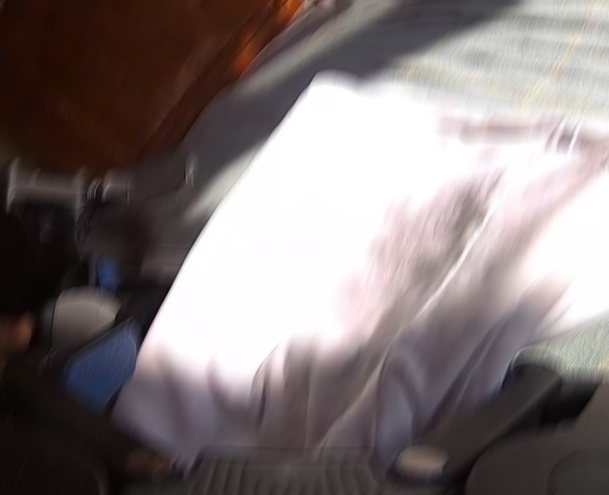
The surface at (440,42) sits 0.404 meters from the camera.
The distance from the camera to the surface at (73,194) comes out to 0.169 meters.
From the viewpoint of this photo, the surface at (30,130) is 0.859 meters away.
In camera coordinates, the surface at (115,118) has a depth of 0.909 meters.
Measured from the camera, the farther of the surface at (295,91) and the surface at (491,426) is the surface at (295,91).
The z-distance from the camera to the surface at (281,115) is 0.590 meters.
